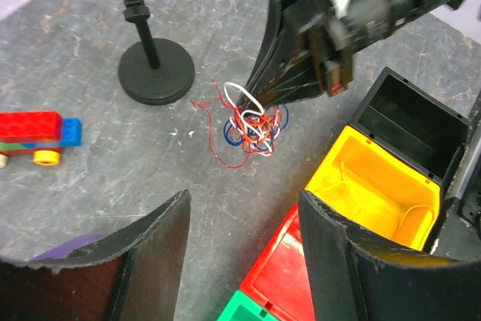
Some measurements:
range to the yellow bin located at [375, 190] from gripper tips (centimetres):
34.1
